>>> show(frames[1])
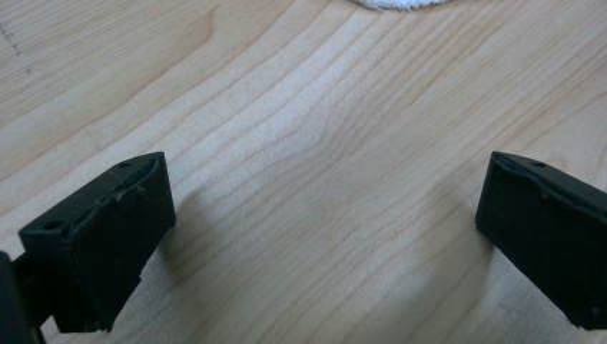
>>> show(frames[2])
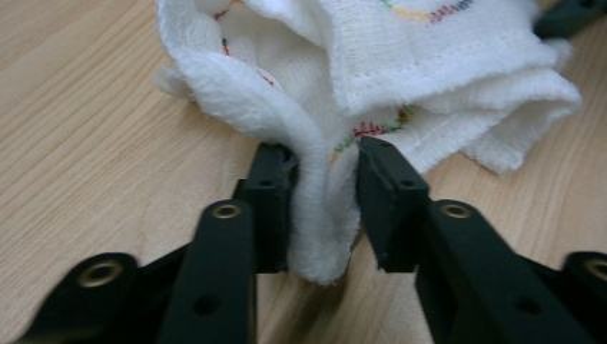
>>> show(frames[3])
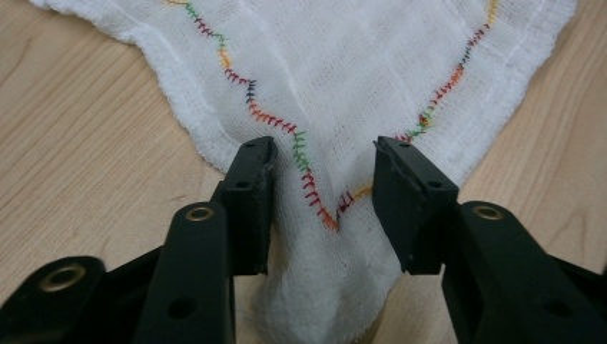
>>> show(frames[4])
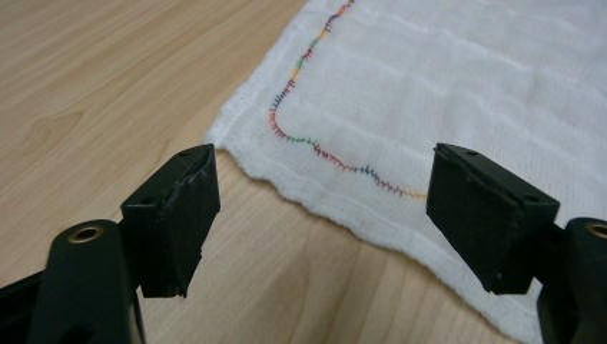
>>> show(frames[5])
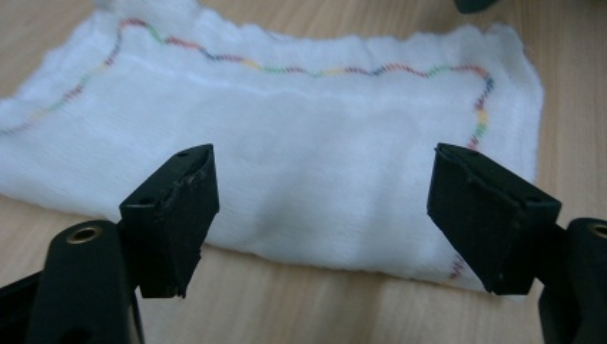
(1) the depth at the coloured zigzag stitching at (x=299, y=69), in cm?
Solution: 19.3
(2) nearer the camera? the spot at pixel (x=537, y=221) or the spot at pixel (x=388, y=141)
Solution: spot at pixel (x=537, y=221)
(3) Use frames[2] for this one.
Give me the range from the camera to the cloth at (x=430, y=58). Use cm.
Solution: 9.4
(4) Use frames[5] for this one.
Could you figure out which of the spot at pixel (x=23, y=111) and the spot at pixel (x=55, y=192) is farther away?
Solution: spot at pixel (x=23, y=111)
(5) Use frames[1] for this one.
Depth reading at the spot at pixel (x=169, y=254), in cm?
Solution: 9.2
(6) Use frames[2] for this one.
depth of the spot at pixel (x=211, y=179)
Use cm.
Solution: 11.3
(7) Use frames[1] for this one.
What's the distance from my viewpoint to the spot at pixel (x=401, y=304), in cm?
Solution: 8.6
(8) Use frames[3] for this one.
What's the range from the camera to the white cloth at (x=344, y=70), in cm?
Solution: 12.2
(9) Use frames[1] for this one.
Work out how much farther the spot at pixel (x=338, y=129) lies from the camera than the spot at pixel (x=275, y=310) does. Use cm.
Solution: 2.1
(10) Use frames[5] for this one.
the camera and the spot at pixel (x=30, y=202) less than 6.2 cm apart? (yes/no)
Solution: no
